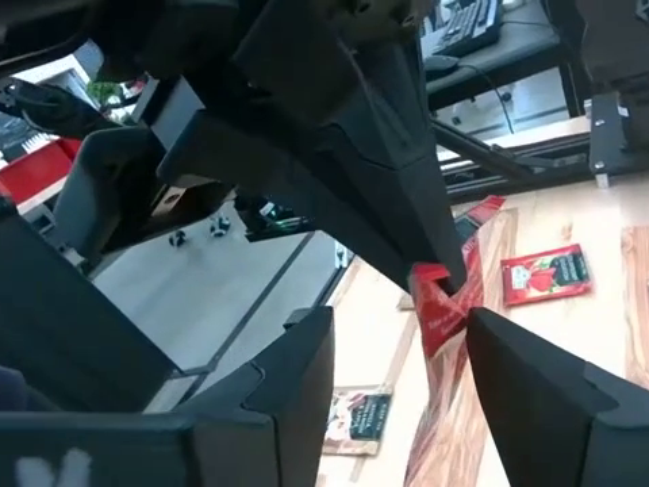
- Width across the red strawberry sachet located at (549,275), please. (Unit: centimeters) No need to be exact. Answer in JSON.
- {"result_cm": 7}
